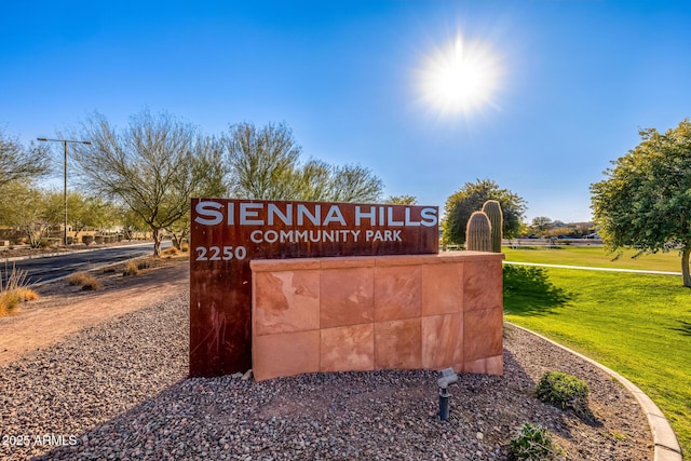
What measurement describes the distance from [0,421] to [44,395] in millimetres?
483

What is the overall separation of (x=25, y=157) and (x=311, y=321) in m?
23.8

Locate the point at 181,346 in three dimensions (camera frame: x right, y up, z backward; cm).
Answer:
(-295, -208, -542)

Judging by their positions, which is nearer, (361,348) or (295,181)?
(361,348)

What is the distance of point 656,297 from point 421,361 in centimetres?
1390

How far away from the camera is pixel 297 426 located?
3221mm

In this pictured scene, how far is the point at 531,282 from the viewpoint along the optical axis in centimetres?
1633

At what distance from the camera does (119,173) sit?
56.7 ft

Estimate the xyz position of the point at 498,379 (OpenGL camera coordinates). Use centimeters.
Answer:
(273, -266, -537)

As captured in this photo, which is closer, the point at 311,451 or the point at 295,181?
the point at 311,451

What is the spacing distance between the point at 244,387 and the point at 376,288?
7.54 feet

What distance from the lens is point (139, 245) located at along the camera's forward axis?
41875mm

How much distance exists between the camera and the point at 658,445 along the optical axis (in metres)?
3.76

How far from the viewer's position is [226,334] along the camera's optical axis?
14.6 ft

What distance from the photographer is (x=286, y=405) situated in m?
3.60

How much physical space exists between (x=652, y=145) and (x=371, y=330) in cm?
1800

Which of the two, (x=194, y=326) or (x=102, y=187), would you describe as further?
(x=102, y=187)

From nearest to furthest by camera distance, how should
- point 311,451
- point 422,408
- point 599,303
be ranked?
point 311,451
point 422,408
point 599,303

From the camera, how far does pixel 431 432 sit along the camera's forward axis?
338 cm

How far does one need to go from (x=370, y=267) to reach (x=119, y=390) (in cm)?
370

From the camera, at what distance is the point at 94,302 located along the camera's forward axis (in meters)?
8.71

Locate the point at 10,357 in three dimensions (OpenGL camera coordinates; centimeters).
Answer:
(-523, -199, -469)

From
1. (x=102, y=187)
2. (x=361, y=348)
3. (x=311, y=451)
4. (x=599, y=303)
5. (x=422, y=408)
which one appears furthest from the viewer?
(x=102, y=187)
